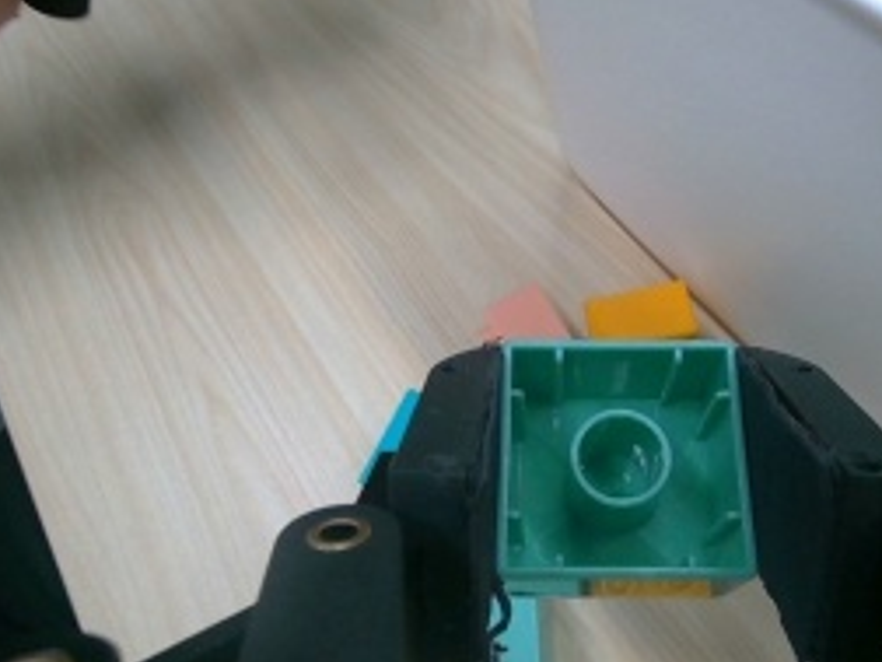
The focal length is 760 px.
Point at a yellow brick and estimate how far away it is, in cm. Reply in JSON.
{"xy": [642, 313], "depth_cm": 22.8}
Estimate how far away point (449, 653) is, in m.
0.077
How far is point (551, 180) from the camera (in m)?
0.296
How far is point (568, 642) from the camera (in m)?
0.217
